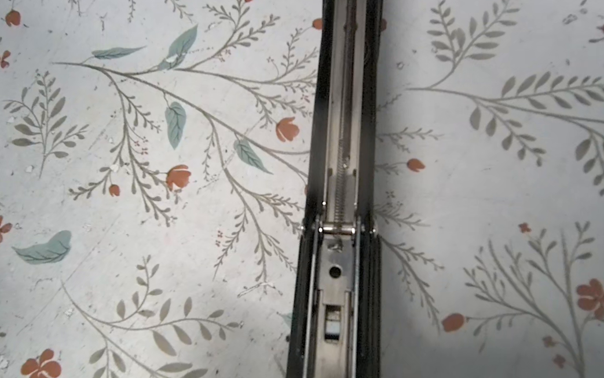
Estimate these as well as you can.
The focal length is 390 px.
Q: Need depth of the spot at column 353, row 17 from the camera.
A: About 16.1 cm.
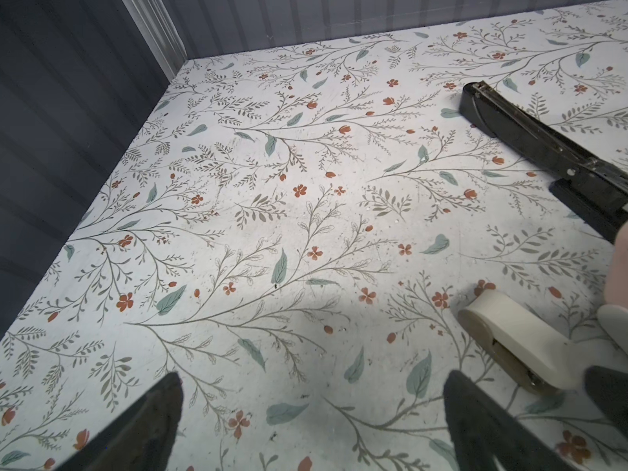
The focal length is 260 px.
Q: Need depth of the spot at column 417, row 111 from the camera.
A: About 33.5 cm.
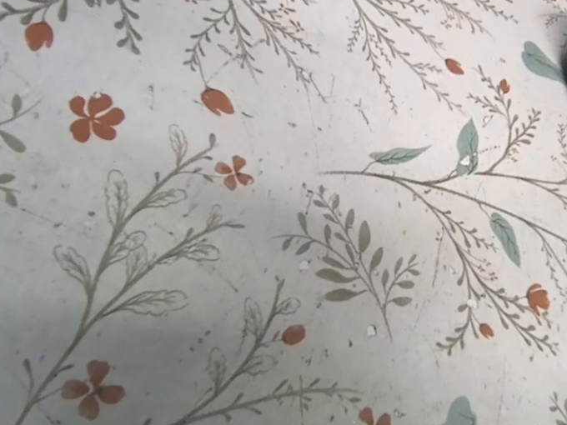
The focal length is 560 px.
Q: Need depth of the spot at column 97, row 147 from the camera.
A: About 19.2 cm.
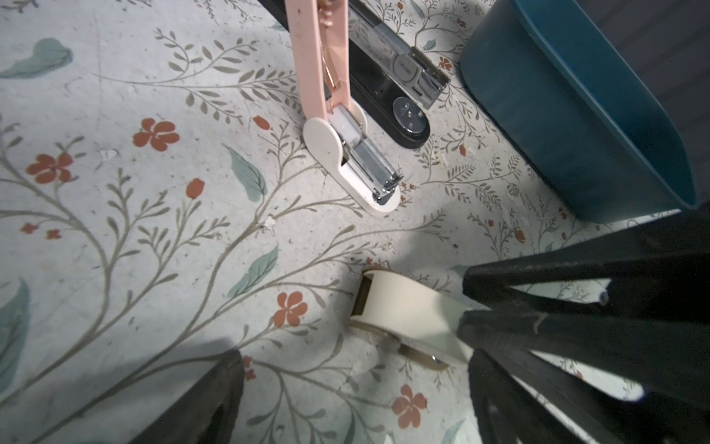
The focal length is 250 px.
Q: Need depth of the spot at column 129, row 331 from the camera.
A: About 8.9 cm.
